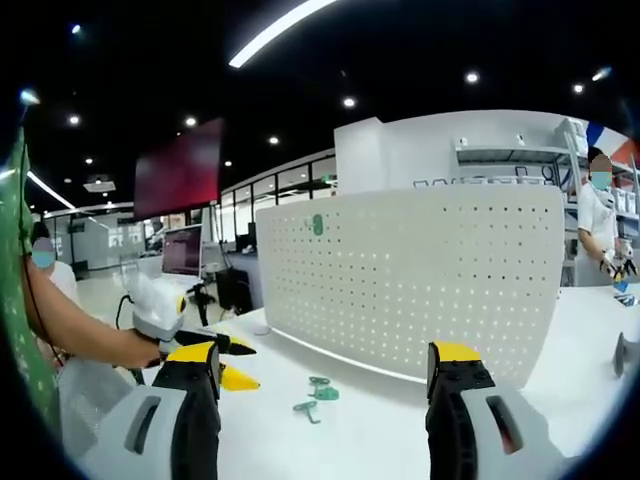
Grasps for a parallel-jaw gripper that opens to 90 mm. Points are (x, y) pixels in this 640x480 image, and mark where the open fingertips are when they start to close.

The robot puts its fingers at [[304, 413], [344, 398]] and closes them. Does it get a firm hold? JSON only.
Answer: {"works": false, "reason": "slips"}

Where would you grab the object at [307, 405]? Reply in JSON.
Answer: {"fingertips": [[284, 414], [325, 400]]}

